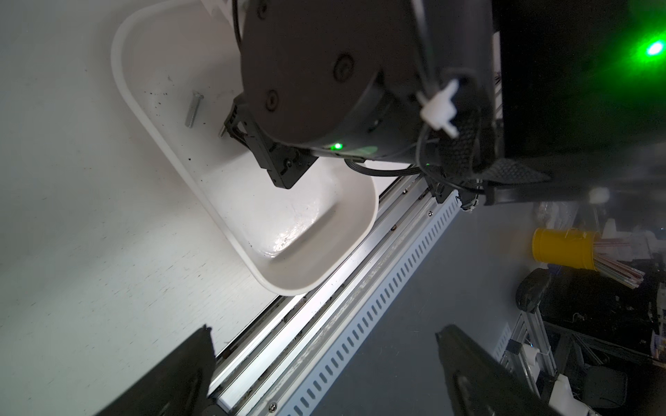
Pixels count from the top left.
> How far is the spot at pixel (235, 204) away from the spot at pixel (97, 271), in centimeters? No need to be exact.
approx. 12 centimeters
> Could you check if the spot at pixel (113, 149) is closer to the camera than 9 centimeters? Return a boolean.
false
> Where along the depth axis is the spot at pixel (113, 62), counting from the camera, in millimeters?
approx. 201 millimeters
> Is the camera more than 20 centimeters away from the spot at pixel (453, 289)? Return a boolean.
true
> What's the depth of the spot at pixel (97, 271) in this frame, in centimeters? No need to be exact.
approx. 20 centimeters
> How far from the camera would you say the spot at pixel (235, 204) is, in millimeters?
approx. 252 millimeters
